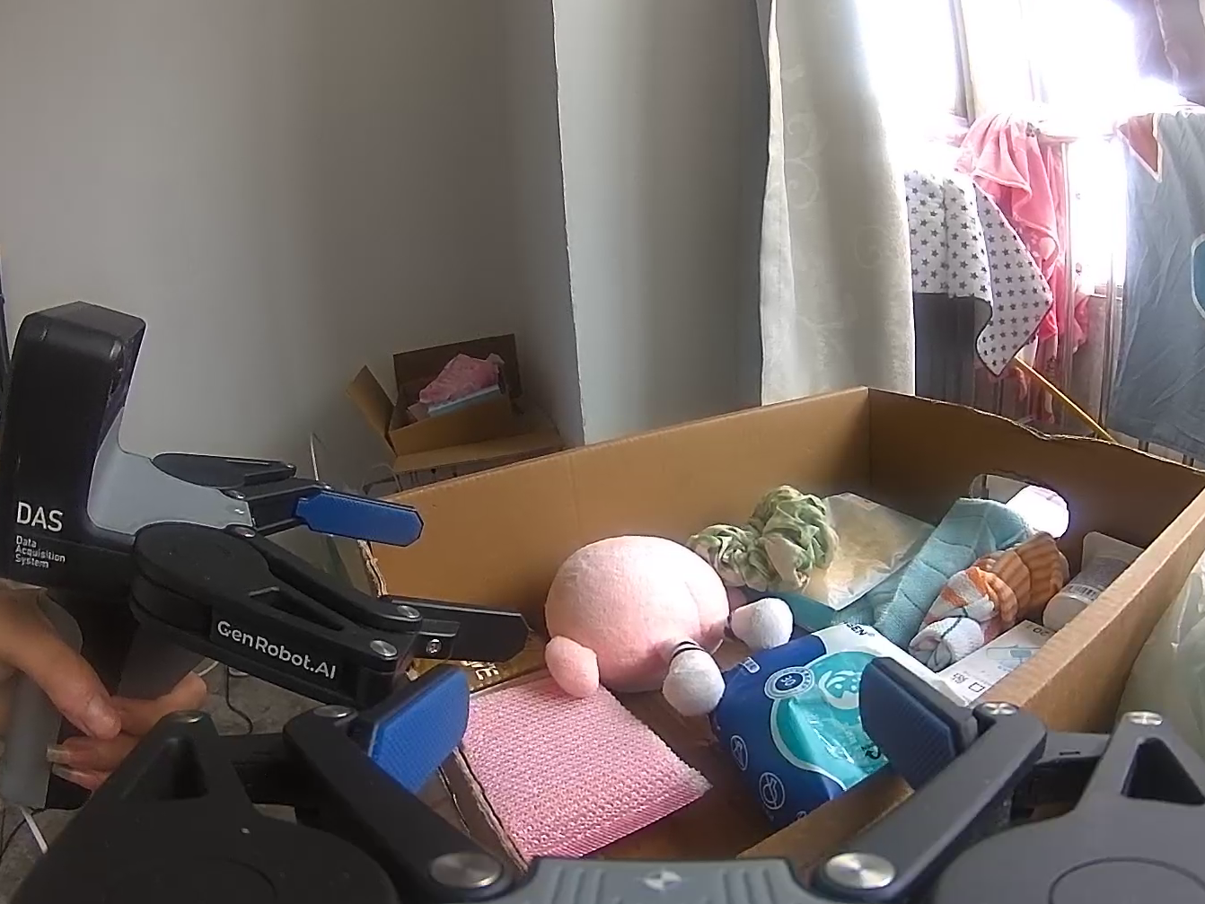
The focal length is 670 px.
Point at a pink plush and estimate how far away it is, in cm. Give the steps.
Position in the image: (630, 603)
Opposite edges: (545, 612), (724, 631)
Span in pixels = sqrt((724 - 545)^2 + (631 - 612)^2) = 180 px
Actual span ≈ 10.1 cm
Distance = focal length * actual span / span in pixels = 670 * 10.1 / 180 = 37.6 cm
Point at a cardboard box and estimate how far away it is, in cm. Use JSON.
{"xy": [496, 539], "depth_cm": 36.9}
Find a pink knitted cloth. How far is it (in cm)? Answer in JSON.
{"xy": [570, 774], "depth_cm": 28.6}
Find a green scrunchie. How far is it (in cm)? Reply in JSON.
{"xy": [789, 539], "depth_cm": 41.6}
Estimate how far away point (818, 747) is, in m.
0.254
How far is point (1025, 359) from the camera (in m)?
1.593
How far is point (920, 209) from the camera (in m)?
1.128
